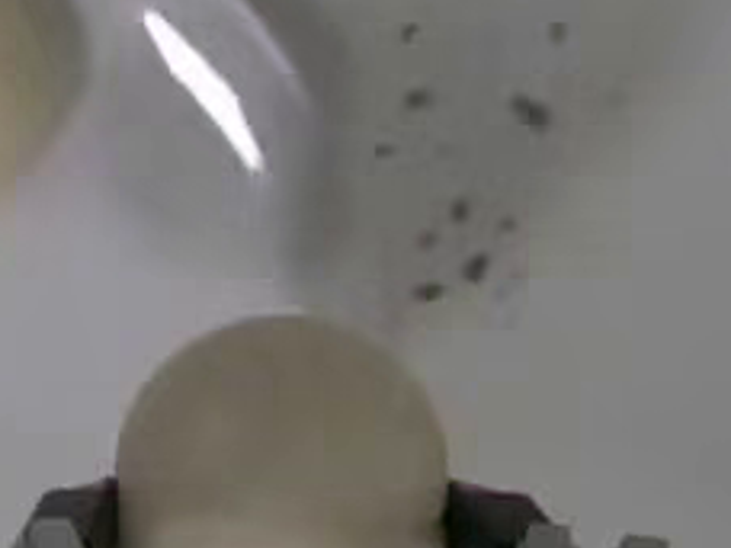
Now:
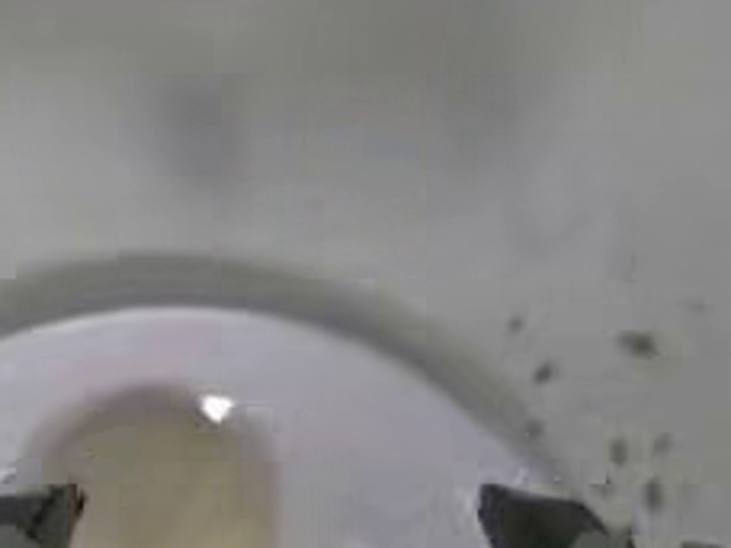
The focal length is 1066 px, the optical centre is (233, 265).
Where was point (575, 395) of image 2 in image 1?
[439, 135]
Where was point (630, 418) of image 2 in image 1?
[486, 180]
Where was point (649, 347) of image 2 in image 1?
[541, 118]
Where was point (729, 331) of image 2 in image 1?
[634, 136]
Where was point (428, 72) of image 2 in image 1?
out of view
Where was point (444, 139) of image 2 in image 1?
out of view
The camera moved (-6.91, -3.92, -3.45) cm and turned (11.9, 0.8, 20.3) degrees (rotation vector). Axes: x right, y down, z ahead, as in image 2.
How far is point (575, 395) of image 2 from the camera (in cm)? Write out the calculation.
Same point in image 1: (439, 135)
Lens distortion: small
Without the rotation = (439, 135) rotated by (-11.9, -0.8, -20.3) degrees = (403, 293)
Disparity in x = 403 - 575 = -172 px
Pixels from centre = 403 - 233 = 170 px
Depth = (focal length · move right - pixels from centre · move ahead) / disparity = (1066 · (-6.91) - 170 · (-3.45)) / (-172) = (-7366.06 - (-586.5)) / (-172) = -6779.56 / (-172) = 39.4 cm
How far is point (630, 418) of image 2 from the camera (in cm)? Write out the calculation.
Same point in image 1: (486, 180)
Lens distortion: small
Without the rotation = (486, 180) rotated by (-11.9, -0.8, -20.3) degrees = (464, 318)
Disparity in x = 464 - 630 = -166 px
Pixels from centre = 464 - 233 = 231 px
Depth = (focal length · move right - pixels from centre · move ahead) / disparity = (1066 · (-6.91) - 231 · (-3.45)) / (-166) = (-7366.06 - (-796.95)) / (-166) = -6569.11 / (-166) = 39.6 cm
